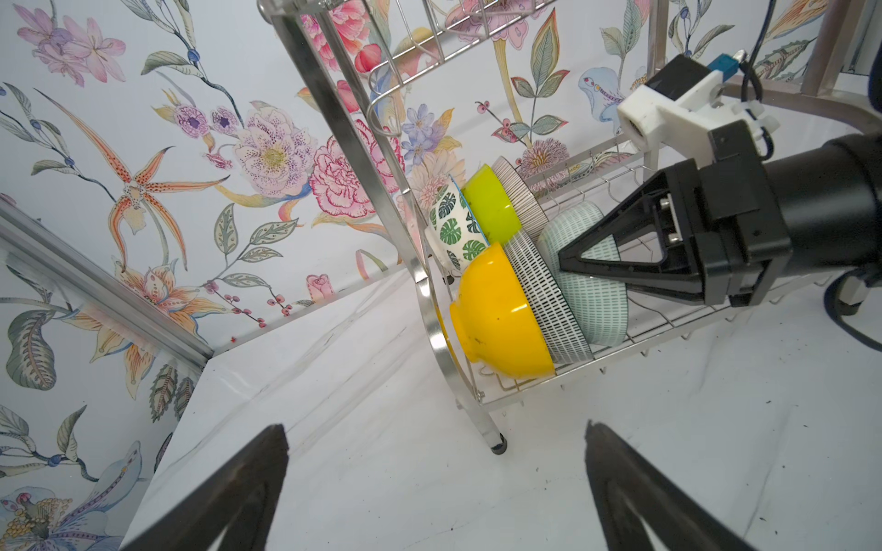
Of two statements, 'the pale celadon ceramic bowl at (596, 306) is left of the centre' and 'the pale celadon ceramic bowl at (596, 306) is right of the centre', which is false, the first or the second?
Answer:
The first.
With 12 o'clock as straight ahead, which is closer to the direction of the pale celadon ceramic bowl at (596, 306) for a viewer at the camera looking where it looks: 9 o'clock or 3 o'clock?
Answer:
3 o'clock.
